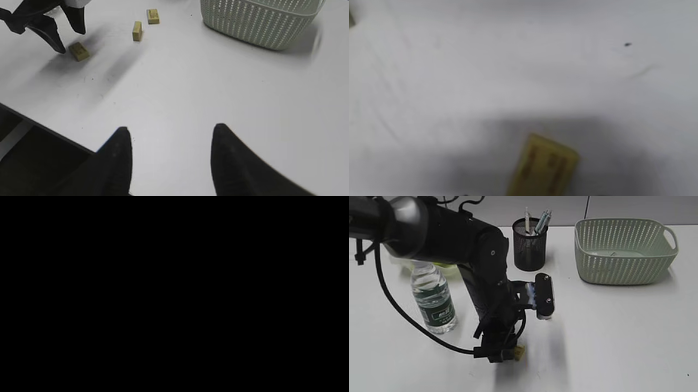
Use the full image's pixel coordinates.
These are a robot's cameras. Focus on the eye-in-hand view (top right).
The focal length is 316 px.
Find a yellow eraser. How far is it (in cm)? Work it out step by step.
Pixel: (542, 178)
Edges: (515, 168), (567, 189)
Size in pixels = √((567 - 515)² + (189 - 168)²) = 56 px
Actual size ≈ 2.4 cm
Depth = focal length · actual size / size in pixels = 316 · 2.4 / 56 = 13.5 cm
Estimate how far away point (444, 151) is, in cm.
14.2
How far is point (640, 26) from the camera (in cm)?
12.8
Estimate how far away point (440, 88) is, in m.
0.136
